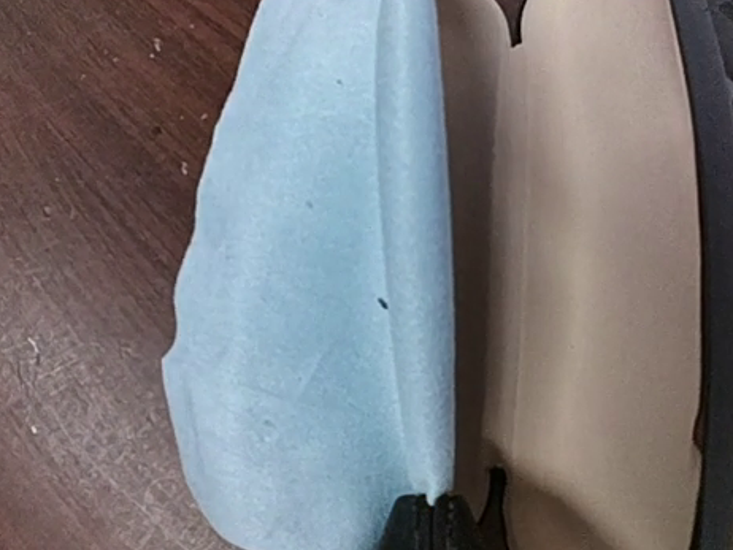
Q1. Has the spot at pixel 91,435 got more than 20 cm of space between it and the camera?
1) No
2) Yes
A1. 1

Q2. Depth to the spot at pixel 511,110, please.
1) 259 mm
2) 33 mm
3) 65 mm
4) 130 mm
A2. 4

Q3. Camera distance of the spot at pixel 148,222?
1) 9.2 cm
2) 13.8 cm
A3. 2

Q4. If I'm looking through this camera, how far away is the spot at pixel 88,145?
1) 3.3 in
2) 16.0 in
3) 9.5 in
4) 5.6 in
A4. 4

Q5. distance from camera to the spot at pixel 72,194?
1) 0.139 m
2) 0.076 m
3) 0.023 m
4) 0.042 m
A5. 1

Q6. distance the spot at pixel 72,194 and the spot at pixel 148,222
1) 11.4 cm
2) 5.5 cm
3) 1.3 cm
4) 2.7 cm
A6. 4

